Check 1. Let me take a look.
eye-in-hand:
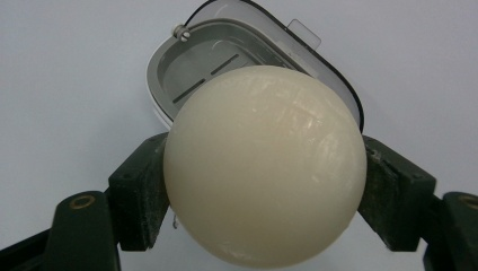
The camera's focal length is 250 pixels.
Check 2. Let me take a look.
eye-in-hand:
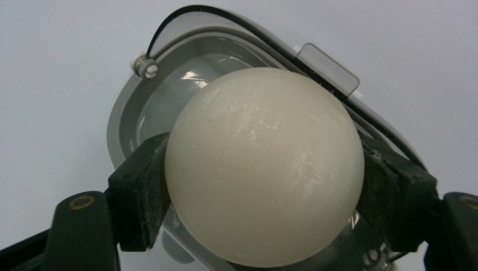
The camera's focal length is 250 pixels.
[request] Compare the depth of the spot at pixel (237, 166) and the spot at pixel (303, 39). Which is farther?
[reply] The spot at pixel (303, 39) sits farther back.
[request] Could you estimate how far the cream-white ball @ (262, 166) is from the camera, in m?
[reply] That's 0.071 m.
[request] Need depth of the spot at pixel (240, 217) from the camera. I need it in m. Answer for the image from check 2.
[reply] The camera is 0.073 m from the spot at pixel (240, 217).
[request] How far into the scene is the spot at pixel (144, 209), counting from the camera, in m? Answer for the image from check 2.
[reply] It's roughly 0.068 m from the lens.
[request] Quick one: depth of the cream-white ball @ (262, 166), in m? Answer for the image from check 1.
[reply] About 0.072 m.
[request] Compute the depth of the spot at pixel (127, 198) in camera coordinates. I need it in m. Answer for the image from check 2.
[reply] It's about 0.066 m away.
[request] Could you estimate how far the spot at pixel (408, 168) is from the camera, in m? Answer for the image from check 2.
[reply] It's roughly 0.071 m from the lens.
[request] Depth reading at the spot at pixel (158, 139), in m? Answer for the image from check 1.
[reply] The camera is 0.090 m from the spot at pixel (158, 139).
